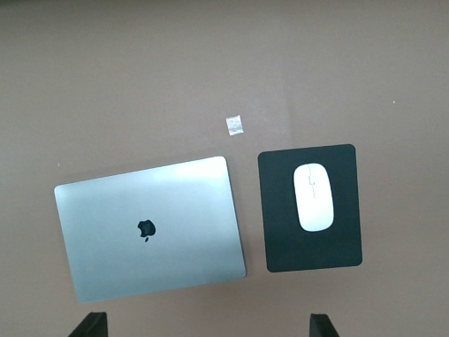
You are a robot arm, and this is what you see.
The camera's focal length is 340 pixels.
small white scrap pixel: x=234, y=126
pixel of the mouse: x=315, y=196
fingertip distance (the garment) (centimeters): not found
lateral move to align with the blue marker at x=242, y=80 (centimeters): not in frame
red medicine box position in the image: no red medicine box in this image
